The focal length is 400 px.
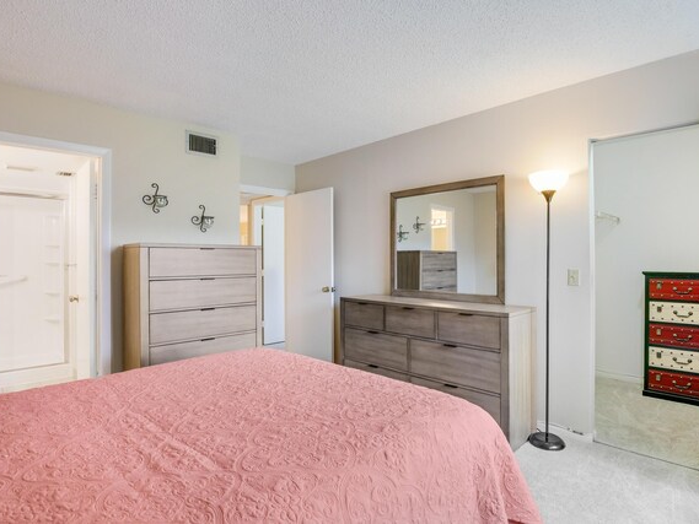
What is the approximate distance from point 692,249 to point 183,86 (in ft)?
14.1

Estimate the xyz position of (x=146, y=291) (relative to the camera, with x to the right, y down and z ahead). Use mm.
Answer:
(-1421, 207, 2861)

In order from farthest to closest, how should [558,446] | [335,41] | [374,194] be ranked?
1. [374,194]
2. [558,446]
3. [335,41]

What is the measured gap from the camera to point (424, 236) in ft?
11.5

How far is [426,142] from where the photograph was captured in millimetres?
3526

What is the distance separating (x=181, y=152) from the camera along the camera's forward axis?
3.48m

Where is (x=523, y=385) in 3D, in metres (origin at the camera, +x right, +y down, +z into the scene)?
(1.18, 0.84, 2.66)

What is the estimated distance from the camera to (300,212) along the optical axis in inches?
178

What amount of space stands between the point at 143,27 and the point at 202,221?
5.86 ft

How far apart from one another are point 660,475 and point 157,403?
2.60 metres

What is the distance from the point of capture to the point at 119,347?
3.17 m

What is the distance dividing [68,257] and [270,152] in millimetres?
2441

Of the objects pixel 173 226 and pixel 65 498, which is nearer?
pixel 65 498

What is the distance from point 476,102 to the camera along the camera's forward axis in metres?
2.93

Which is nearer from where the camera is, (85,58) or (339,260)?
(85,58)

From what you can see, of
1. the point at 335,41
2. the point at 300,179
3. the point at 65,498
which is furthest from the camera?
the point at 300,179

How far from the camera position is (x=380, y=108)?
3.07 meters

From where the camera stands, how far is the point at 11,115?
2.73 m

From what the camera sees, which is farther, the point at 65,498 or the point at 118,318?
the point at 118,318

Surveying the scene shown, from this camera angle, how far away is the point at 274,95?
284 centimetres

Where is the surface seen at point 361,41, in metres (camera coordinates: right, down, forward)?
(0.07, -1.17, 2.12)

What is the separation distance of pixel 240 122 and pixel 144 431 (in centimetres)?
276

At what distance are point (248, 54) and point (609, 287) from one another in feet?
12.4
